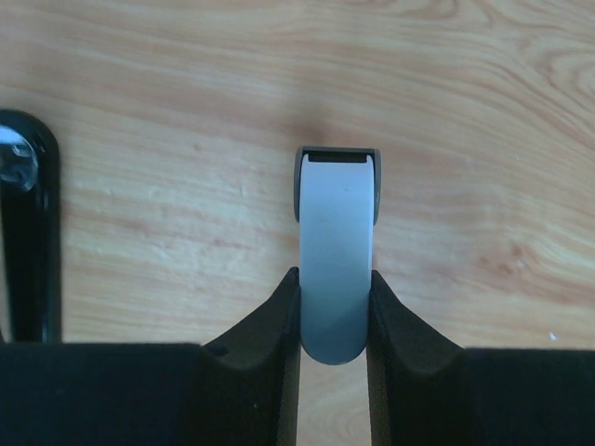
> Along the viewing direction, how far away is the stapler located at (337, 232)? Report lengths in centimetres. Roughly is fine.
The stapler located at (337, 232) sits about 12 centimetres away.
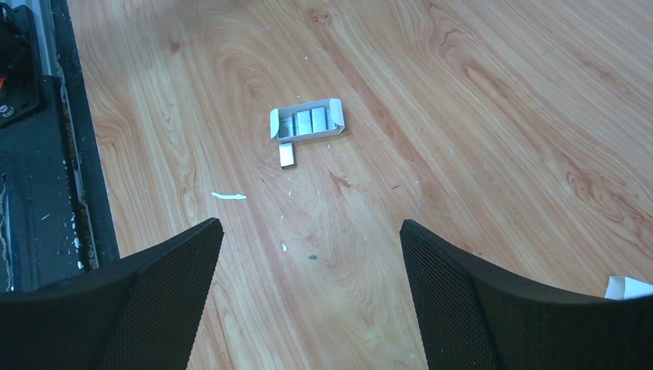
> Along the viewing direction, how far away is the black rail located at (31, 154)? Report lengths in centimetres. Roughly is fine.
The black rail located at (31, 154) sits about 35 centimetres away.
